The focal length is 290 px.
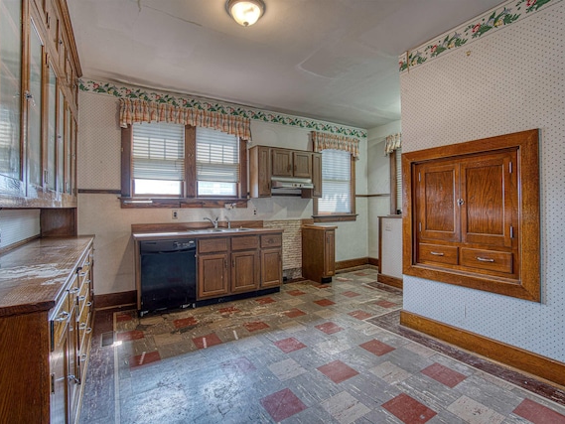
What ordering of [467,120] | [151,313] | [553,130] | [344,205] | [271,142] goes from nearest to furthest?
1. [553,130]
2. [467,120]
3. [151,313]
4. [271,142]
5. [344,205]

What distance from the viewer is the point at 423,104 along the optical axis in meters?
2.89

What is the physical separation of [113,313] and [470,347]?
12.5 feet

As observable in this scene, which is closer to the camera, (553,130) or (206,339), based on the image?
(553,130)

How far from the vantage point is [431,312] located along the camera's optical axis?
9.39ft

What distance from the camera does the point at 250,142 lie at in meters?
4.70

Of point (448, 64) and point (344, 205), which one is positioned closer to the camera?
point (448, 64)

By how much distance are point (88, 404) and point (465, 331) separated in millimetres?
2952

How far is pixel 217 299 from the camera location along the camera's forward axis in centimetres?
384

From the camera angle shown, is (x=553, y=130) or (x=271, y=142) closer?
(x=553, y=130)

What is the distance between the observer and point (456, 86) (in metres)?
2.65

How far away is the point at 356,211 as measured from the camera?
6.00 meters

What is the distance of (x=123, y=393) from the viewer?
2.00m

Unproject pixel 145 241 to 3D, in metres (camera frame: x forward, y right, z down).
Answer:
(3.36, -1.58, 0.34)

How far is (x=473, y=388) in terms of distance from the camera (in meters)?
2.02

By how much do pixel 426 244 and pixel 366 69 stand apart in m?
2.11

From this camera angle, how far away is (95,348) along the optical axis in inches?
104

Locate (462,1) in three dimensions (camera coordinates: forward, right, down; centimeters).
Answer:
(230, 141, -166)

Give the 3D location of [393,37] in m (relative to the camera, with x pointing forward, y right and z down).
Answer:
(2.78, 1.06, -1.66)

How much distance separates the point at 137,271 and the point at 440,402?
3157mm

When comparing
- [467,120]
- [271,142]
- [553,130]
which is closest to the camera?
[553,130]

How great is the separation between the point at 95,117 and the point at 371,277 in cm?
479

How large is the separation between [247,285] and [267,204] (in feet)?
4.83
